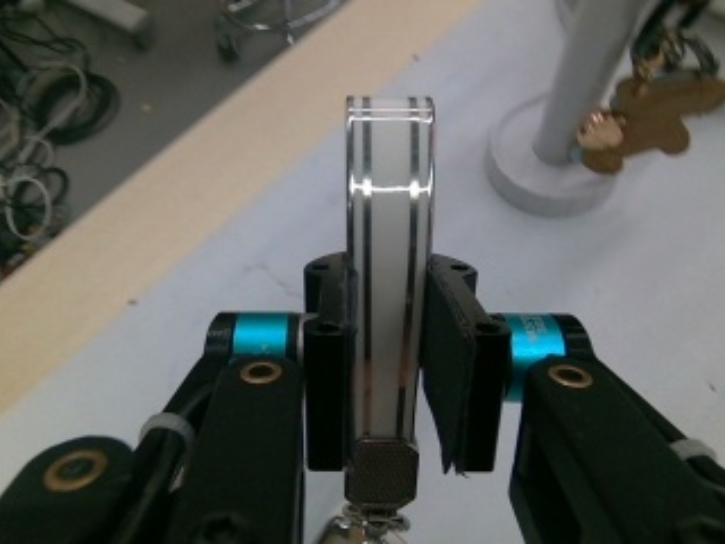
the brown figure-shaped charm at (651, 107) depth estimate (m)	0.175
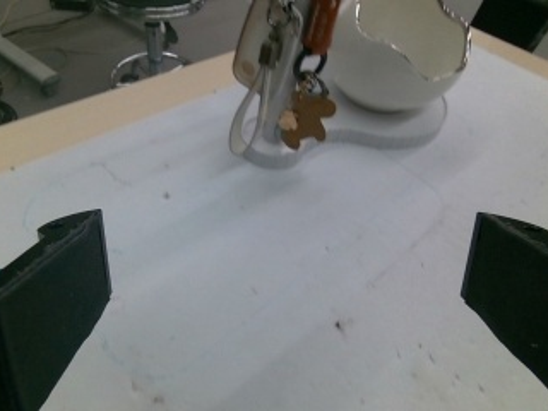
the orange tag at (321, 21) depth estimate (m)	0.237
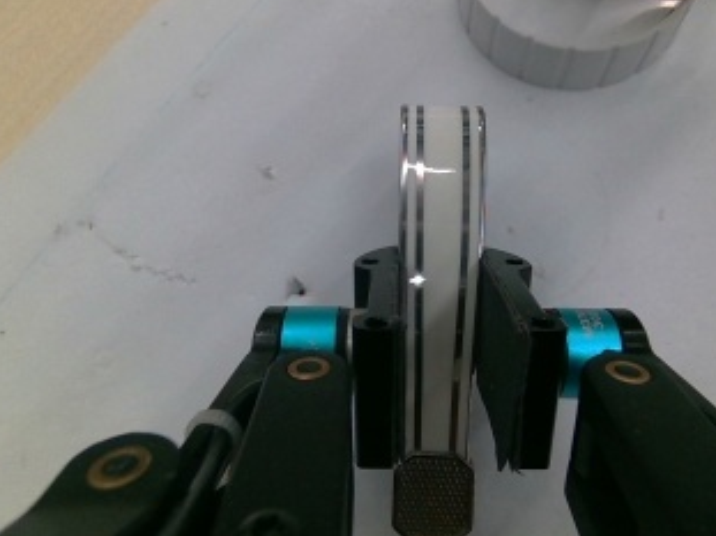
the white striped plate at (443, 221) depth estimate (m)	0.087
